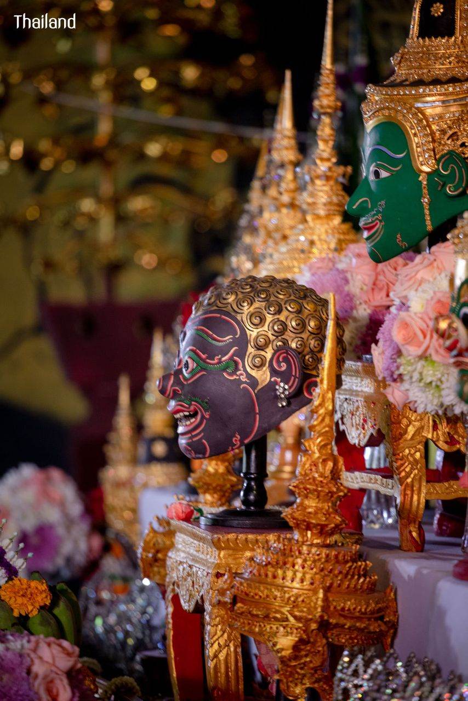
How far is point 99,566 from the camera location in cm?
1003

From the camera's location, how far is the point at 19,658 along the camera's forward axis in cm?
410

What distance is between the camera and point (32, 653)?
4.16m

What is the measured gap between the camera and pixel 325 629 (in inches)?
158

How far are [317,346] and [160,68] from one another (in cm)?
927

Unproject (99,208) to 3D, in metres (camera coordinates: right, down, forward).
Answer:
(-0.88, -0.92, 13.78)

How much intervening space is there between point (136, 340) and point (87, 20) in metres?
2.11

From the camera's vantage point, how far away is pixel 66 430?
45.6 feet

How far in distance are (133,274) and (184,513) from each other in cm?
906

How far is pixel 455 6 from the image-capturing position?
16.8 feet

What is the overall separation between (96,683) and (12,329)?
9.01 meters

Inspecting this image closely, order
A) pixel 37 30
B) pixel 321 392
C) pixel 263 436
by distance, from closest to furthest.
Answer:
pixel 321 392 → pixel 263 436 → pixel 37 30

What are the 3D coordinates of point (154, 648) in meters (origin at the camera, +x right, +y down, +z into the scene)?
(-0.24, 0.92, 6.51)

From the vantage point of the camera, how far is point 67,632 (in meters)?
4.67

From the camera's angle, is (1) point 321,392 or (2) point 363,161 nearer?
(1) point 321,392

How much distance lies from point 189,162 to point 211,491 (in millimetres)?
8548

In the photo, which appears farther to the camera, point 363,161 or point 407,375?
point 363,161

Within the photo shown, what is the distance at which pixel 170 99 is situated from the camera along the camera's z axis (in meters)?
13.9

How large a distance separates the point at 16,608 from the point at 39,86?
9.42 meters

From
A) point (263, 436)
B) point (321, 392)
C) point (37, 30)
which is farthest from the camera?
point (37, 30)

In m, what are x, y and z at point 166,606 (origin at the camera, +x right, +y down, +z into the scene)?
(-0.16, 0.62, 5.15)

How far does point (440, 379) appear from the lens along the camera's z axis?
432 cm
